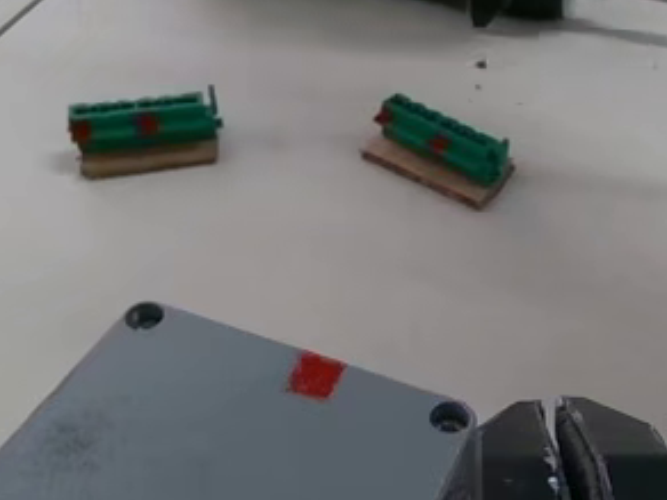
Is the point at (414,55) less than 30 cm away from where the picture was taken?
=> no
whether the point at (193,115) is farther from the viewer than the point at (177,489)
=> yes
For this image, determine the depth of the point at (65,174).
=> About 32.2 cm from the camera.
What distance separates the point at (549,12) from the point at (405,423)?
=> Straight line: 25.4 cm.
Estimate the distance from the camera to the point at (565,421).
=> Maybe 8.2 cm.
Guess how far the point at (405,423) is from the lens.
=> Looks like 16.4 cm.
